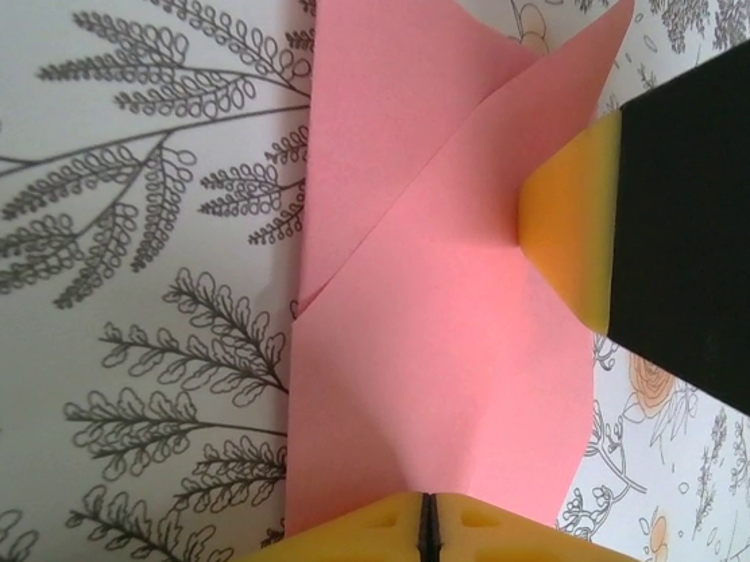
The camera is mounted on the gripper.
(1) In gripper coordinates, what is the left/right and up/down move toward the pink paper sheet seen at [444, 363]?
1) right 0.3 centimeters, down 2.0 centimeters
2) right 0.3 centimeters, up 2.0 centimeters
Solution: 2
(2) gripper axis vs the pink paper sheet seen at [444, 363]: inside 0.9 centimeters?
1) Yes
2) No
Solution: 2
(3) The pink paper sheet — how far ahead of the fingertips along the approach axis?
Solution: 1.9 centimeters.
